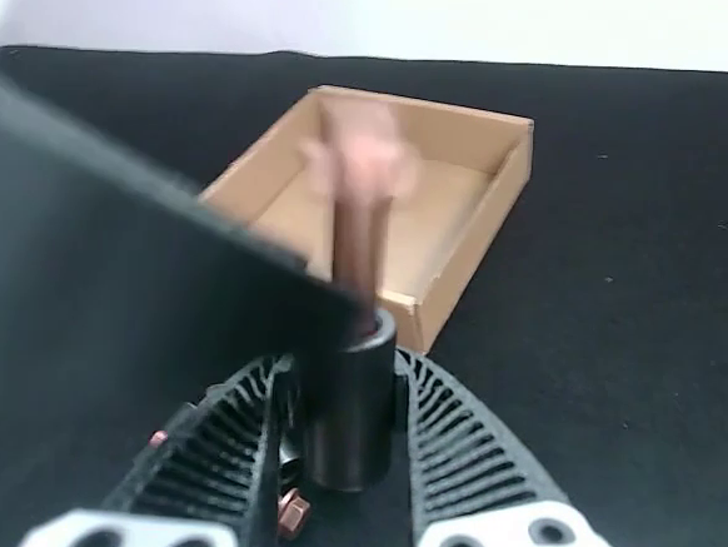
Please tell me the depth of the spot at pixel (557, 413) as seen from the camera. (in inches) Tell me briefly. It's roughly 9.8 inches from the lens.
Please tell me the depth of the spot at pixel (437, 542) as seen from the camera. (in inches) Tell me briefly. It's roughly 3.0 inches from the lens.
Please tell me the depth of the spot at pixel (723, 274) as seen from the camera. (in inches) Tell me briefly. It's roughly 11.3 inches from the lens.
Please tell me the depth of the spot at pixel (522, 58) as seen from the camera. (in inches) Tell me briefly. It's roughly 17.9 inches from the lens.
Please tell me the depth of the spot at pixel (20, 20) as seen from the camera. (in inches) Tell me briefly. It's roughly 24.4 inches from the lens.
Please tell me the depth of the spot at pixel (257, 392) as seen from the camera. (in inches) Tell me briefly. It's roughly 4.3 inches from the lens.
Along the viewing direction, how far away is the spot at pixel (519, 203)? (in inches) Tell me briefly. It's roughly 13.6 inches from the lens.
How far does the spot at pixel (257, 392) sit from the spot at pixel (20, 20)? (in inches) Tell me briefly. Roughly 27.1 inches.
